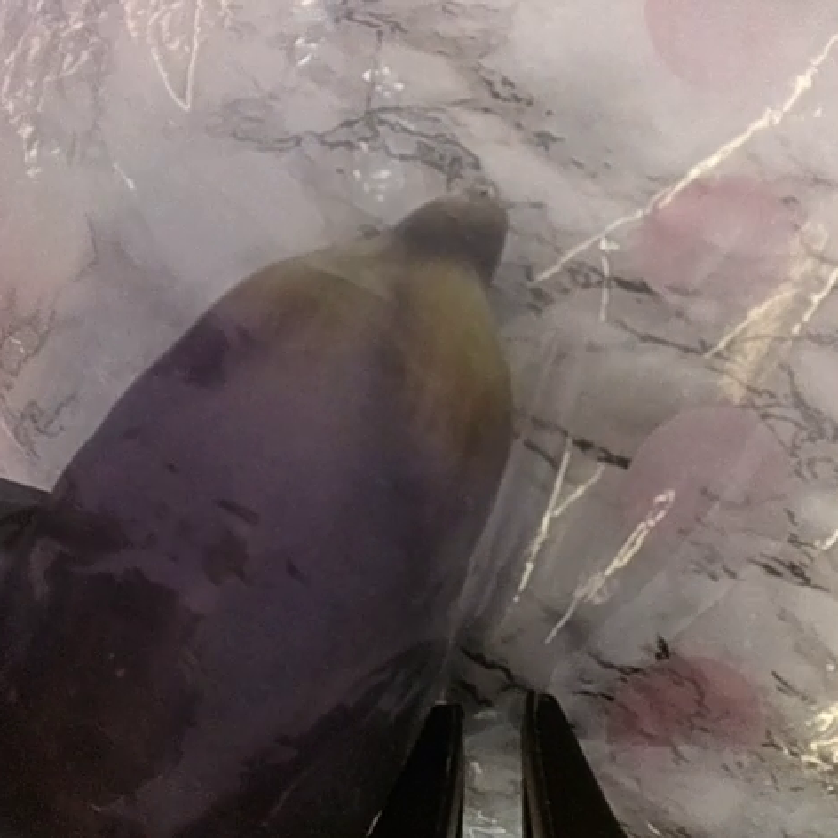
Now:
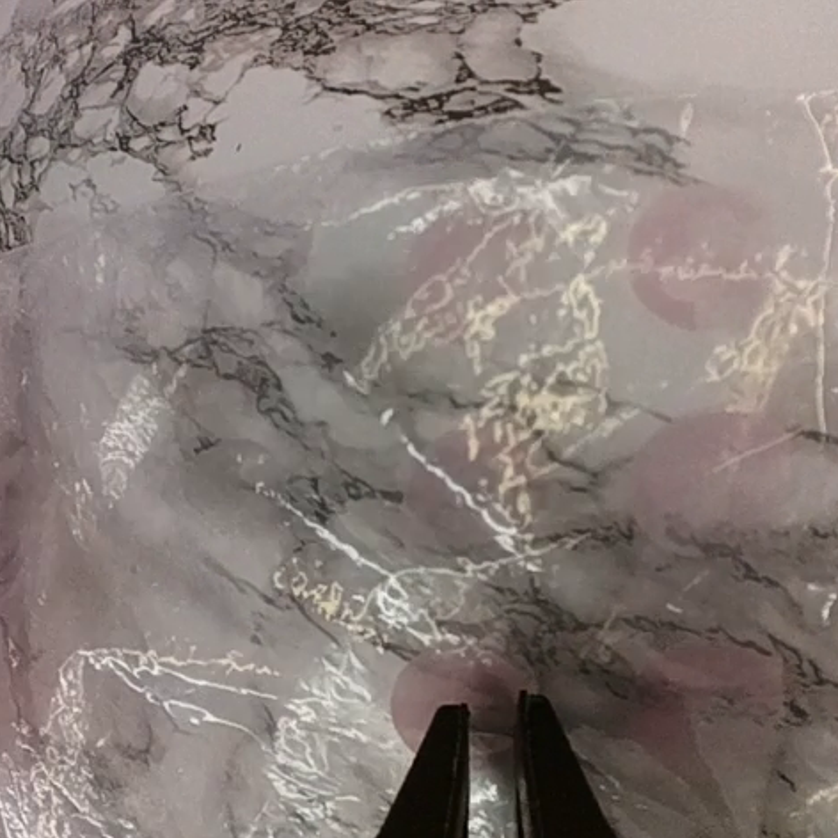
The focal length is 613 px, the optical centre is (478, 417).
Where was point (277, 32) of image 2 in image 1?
out of view
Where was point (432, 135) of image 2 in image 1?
out of view
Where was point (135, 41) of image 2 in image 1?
out of view
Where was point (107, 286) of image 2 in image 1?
[222, 79]
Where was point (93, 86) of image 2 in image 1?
out of view
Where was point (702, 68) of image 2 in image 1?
out of view
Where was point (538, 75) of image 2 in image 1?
out of view
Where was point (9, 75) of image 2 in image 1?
out of view
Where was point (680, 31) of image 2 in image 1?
out of view
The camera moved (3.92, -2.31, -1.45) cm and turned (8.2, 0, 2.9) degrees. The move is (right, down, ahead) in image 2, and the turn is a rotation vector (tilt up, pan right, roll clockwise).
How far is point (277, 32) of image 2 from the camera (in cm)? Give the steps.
Match in image 1: out of view, so can't triangulate
Depth by eye ≈ 14.4 cm
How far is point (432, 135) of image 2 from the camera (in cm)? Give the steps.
Match in image 1: out of view, so can't triangulate
Depth by eye ≈ 12.0 cm
